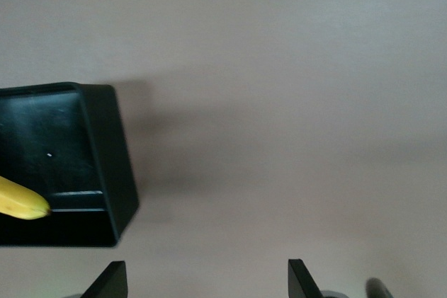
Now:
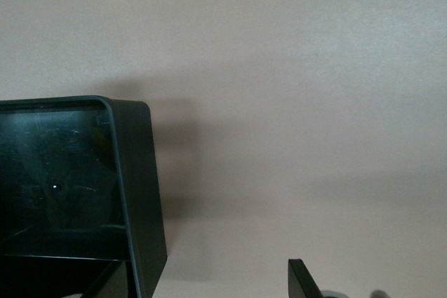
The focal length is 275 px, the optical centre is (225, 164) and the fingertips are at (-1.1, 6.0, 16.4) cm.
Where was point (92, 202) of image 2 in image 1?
[79, 165]
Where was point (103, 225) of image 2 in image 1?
[89, 184]
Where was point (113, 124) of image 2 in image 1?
[84, 103]
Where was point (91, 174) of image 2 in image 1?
[77, 144]
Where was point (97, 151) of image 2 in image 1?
[79, 125]
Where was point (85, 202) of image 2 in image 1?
[74, 166]
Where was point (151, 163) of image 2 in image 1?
[119, 135]
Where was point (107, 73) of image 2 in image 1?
[82, 65]
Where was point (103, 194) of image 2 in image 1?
[87, 158]
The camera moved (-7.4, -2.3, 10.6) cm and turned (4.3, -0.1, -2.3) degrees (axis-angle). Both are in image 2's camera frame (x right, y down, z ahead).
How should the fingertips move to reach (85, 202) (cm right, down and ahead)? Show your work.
Same point in image 1: (74, 166)
Lens distortion: small, but the shift is too small to rely on once the turn is undone
Depth: about 35.6 cm
Right of the camera: about -18.3 cm
Down from the camera: about 5.0 cm
From the fingertips = (right, down, depth) - fingertips = (-18.3, 5.0, 35.6) - (-1.1, 6.0, 16.4) = (-17.2, -1.0, 19.2) cm
Between the fingers? no
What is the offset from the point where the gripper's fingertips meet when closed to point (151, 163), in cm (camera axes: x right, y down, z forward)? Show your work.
Same point in image 1: (119, 135)
Lens distortion: small
Corrected for the turn = (119, 135) rotated by (-4.3, 0.1, 2.3) degrees = (121, 152)
Parallax in x = 121 - 151 = -30 px
Pixels from centre = 121 - 225 = -104 px
Depth = (focal length * move right - pixels from centre * move ahead) / parallax = (275 * (-7.4) - (-104) * 10.6) / (-30) = (-2035 - (-1102.4)) / (-30) = -932.6 / (-30) = 31.1 cm
Right of the camera = (x - centre x) * depth / focal length = (151 - 225) * 31.1 / 275 = -8.4 cm
Down from the camera = (y - centre y) * depth / focal length = (163 - 164) * 31.1 / 275 = -0.1 cm
From the fingertips = (right, down, depth) - fingertips = (-8.4, -0.1, 31.1) - (-1.1, 6.0, 16.4) = (-7.3, -6.1, 14.7) cm
Between the fingers? no
